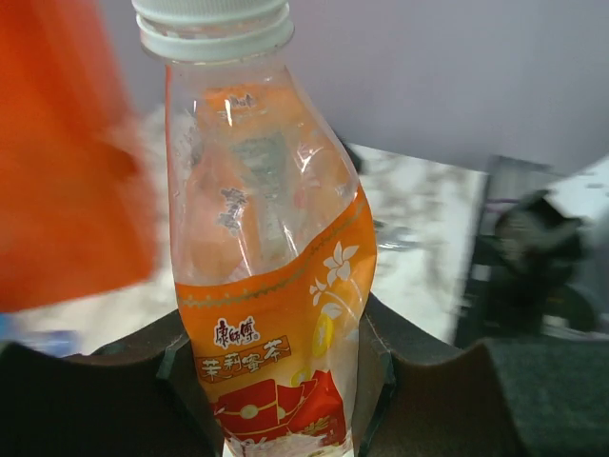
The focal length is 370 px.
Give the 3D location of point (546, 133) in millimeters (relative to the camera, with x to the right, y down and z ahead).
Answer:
(400, -166, 618)

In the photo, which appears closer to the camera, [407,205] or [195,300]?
[195,300]

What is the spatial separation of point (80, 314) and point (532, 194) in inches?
22.16

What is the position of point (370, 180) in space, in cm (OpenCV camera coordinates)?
(11.1, -9.3, 66.1)

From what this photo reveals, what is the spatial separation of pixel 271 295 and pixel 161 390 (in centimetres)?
2.9

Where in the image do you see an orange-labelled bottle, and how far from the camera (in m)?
[274, 286], 0.083 m

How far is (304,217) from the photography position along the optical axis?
8.9 cm

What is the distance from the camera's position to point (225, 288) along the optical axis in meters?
0.080

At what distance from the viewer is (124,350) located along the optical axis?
0.073 metres

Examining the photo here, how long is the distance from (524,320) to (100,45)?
608mm

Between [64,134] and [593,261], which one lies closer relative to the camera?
[64,134]

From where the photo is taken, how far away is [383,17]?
599 millimetres

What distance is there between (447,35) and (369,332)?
24.77 inches

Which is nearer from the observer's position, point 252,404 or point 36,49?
point 252,404

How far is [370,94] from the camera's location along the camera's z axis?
69.7 centimetres

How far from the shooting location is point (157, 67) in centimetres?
83.4

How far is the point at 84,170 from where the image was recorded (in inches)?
14.72

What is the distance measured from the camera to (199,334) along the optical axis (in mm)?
84
